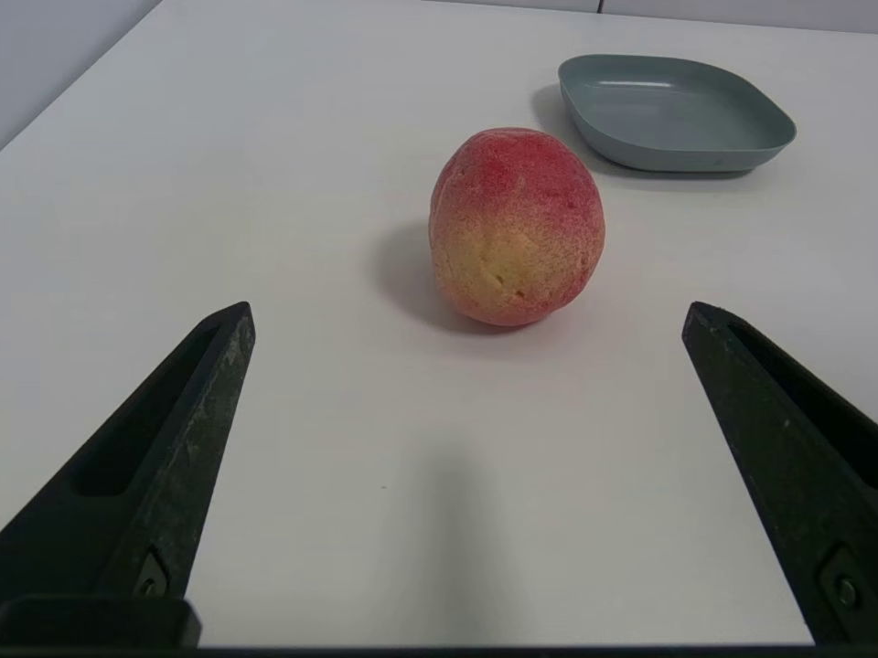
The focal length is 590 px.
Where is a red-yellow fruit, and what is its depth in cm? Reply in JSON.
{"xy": [516, 211], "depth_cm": 20.8}
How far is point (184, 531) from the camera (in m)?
0.084
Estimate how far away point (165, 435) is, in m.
0.084
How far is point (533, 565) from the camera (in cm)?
17.8
